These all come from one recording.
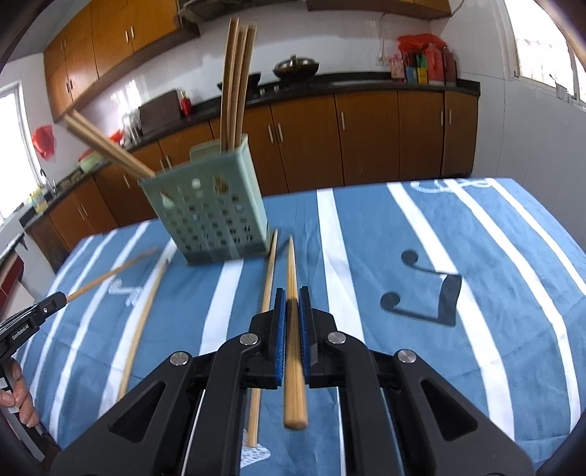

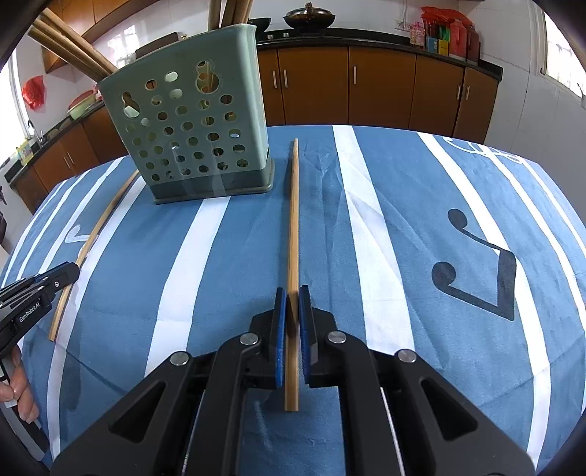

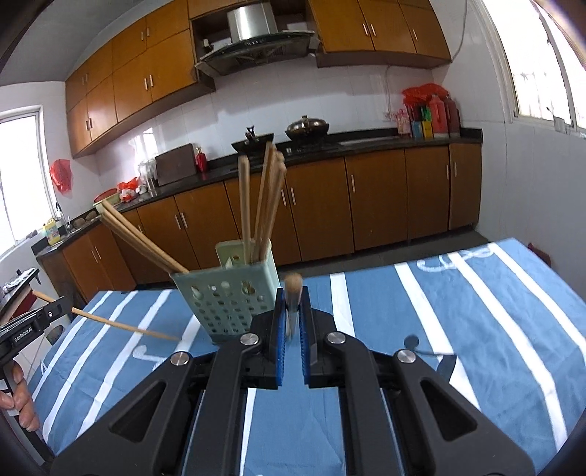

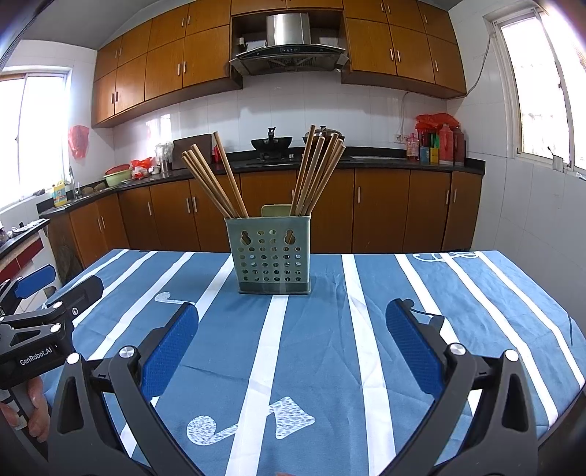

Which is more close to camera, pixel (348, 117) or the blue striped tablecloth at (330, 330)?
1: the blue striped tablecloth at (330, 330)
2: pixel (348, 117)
1
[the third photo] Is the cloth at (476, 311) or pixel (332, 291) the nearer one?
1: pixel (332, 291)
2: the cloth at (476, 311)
2
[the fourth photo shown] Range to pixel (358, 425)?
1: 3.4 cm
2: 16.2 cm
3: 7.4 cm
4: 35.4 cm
2
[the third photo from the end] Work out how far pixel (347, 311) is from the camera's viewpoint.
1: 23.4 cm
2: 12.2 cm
2
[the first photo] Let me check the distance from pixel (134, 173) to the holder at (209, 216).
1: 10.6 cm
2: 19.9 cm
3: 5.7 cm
1
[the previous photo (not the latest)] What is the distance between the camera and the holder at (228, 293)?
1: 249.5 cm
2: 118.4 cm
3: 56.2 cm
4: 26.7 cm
4
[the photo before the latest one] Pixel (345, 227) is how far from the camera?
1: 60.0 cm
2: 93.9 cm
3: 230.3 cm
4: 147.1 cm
4
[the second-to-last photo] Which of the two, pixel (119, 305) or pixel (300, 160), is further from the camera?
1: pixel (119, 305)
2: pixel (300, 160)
2
